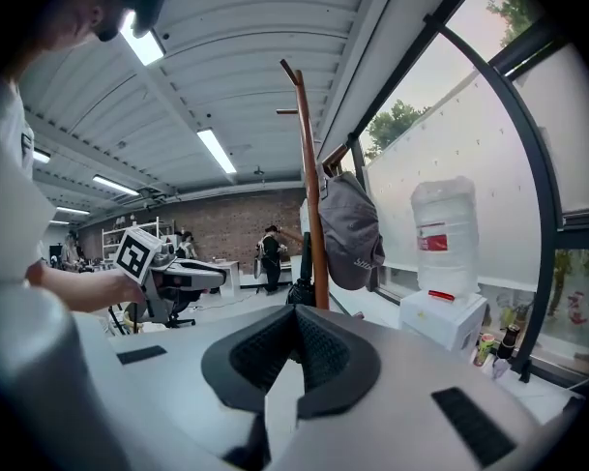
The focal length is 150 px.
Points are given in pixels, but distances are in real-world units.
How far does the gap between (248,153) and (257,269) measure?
8.193 feet

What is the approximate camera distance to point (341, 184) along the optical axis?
10.31 inches

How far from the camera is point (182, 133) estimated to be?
161.9 cm

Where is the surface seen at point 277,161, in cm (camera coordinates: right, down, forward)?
(-38.8, -162.5, 302.8)

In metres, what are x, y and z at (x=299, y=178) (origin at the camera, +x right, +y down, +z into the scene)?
(0.123, -1.492, 3.673)

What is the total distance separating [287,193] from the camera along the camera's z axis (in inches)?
147.09

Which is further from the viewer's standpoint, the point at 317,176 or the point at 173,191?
the point at 173,191

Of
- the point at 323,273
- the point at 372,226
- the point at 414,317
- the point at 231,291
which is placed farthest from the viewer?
the point at 231,291

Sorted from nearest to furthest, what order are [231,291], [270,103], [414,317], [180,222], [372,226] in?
[372,226] < [414,317] < [270,103] < [231,291] < [180,222]

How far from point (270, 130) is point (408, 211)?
2205mm

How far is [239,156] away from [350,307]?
320.5 cm

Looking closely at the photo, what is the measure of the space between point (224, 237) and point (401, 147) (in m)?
3.860

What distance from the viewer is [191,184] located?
331.9 centimetres

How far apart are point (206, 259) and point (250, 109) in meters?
3.498

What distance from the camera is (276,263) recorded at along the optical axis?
3.272 meters

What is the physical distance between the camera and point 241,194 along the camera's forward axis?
3.636 m

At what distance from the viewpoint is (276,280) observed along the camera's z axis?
131.21 inches

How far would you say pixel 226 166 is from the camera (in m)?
2.281

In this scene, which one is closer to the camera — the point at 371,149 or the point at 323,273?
the point at 323,273

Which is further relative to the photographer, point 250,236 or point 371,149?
point 250,236

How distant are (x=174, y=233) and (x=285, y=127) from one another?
3.639 meters

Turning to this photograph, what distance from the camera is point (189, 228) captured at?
350.2cm

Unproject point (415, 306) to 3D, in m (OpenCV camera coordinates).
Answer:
(0.492, 0.288, 0.458)
